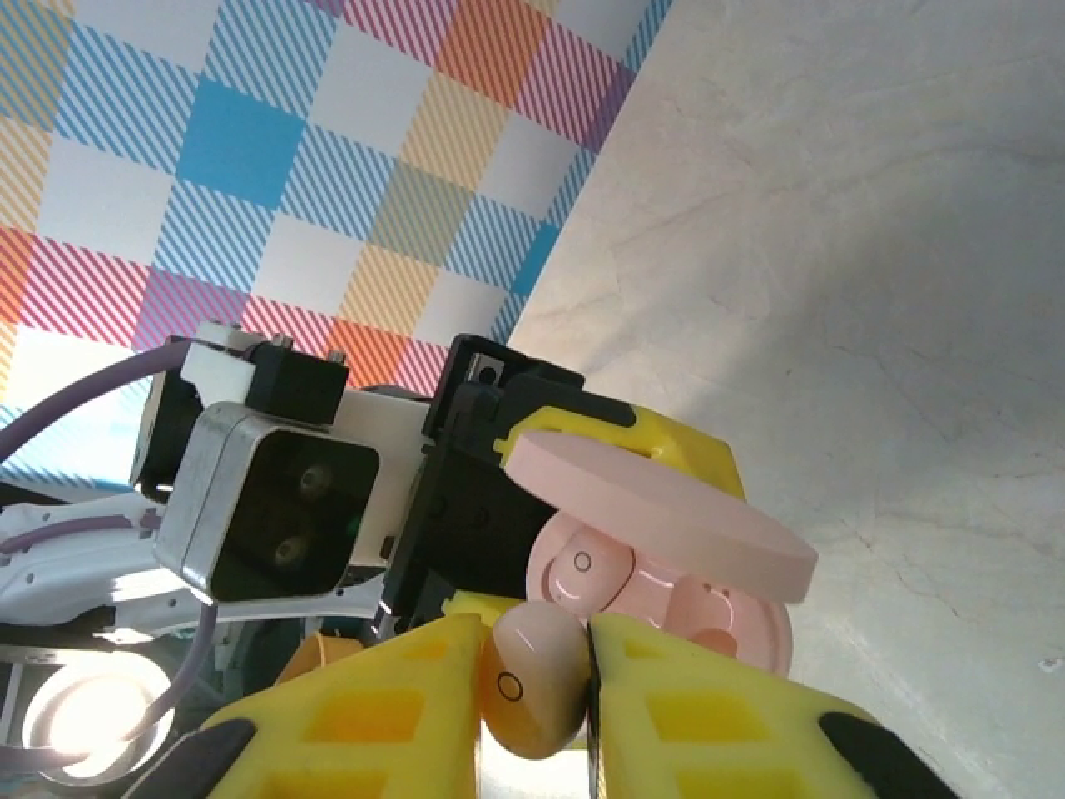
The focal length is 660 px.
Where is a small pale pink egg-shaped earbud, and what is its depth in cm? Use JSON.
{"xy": [538, 656], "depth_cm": 8.0}
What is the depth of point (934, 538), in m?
0.319
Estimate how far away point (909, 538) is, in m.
0.329
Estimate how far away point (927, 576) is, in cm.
31.9
